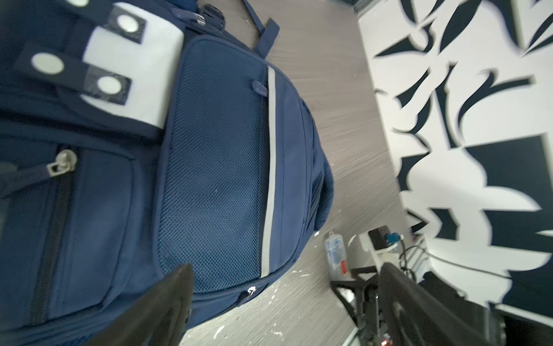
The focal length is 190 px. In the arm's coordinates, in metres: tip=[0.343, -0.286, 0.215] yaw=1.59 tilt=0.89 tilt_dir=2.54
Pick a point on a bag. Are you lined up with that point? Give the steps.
Bag: pixel (164, 163)
Going straight down, the gripper lands at: (211, 248)
Gap right in the picture ≈ -0.046 m
Gap up in the picture ≈ 0.068 m
Picture right, in the arm's axes = (cos(yaw), sin(yaw)) = (cos(1.59), sin(1.59)) = (-0.019, 1.000)
Picture up, in the arm's axes = (-sin(yaw), cos(yaw)) = (-1.000, -0.019)
Move = gap right · picture right + gap up · picture up = -0.046 · (-0.019, 1.000) + 0.068 · (-1.000, -0.019) = (-0.067, -0.047) m
Target = tip + move = (0.343, -0.286) + (-0.067, -0.047) = (0.276, -0.333) m
Length of the move = √((-0.067)² + (-0.047)²) = 0.082 m
Lined up (within 0.02 m)? 0.082 ≥ 0.02, so no
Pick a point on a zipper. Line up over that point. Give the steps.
Zipper: pixel (60, 168)
Going straight down, the gripper lands at: (211, 248)
Gap right in the picture ≈ -0.107 m
Gap up in the picture ≈ 0.058 m
Picture right, in the arm's axes = (cos(yaw), sin(yaw)) = (cos(1.59), sin(1.59)) = (-0.019, 1.000)
Picture up, in the arm's axes = (-sin(yaw), cos(yaw)) = (-1.000, -0.019)
Move = gap right · picture right + gap up · picture up = -0.107 · (-0.019, 1.000) + 0.058 · (-1.000, -0.019) = (-0.056, -0.108) m
Target = tip + move = (0.343, -0.286) + (-0.056, -0.108) = (0.287, -0.394) m
Length of the move = √((-0.056)² + (-0.108)²) = 0.122 m
Lined up before moving (within 0.02 m)? 0.122 ≥ 0.02, so no
